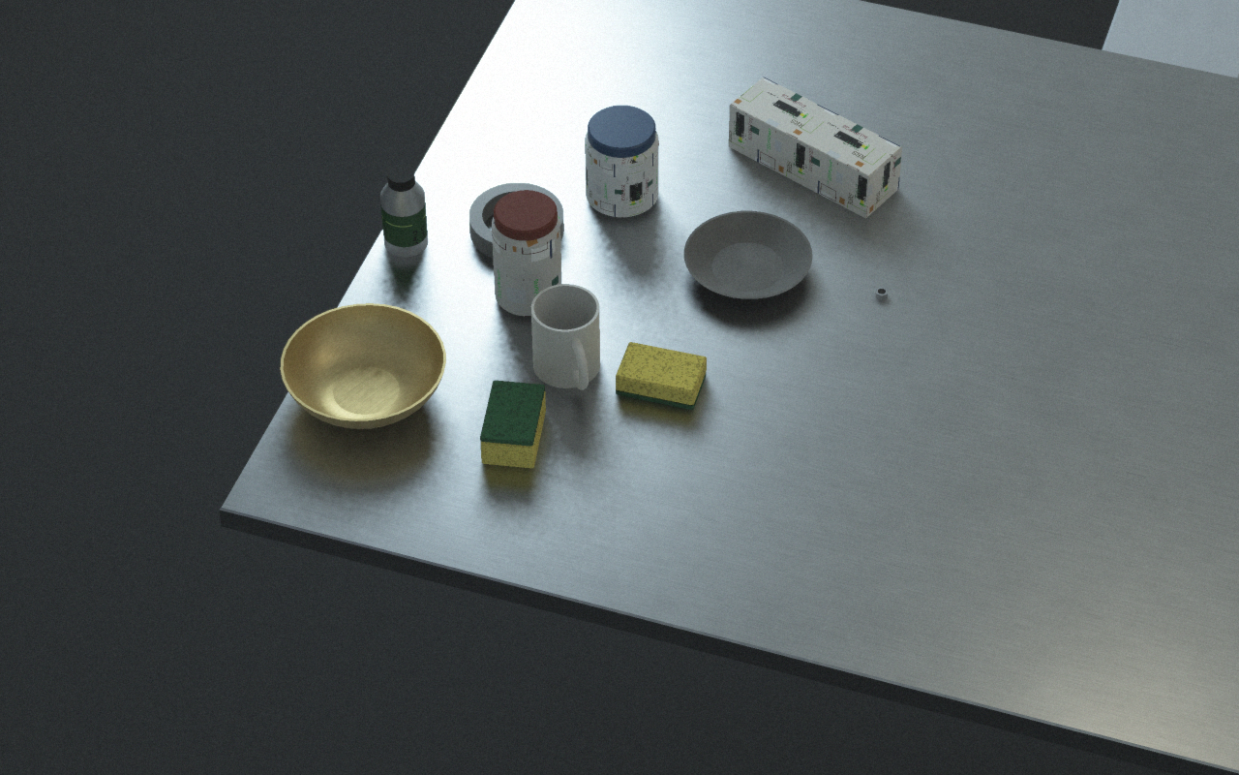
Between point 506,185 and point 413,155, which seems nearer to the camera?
point 506,185

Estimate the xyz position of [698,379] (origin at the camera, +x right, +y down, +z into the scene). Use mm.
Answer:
(83, -9, 3152)

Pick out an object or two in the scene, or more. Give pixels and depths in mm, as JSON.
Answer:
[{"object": "bowl", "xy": [363, 365], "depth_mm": 3200}, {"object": "bottle", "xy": [404, 213], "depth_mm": 3277}]

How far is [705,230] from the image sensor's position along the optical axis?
3.323m

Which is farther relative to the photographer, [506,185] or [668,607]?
[506,185]

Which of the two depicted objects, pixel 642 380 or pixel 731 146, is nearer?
pixel 642 380

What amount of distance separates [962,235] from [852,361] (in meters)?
0.237

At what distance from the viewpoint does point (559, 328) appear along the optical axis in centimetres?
321.3

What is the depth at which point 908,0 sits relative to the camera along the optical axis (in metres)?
5.050

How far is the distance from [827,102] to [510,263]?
51.2 cm

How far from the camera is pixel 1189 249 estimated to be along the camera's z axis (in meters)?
3.325

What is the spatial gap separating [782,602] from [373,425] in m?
0.467

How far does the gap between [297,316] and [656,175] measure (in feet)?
4.253

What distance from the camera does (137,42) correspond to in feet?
16.352

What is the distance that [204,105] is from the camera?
487.1 cm

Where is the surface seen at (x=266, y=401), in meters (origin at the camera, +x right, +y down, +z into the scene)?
(-0.517, 0.021, 4.404)

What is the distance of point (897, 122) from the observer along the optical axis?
347.8 centimetres

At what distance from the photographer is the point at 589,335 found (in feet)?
10.302
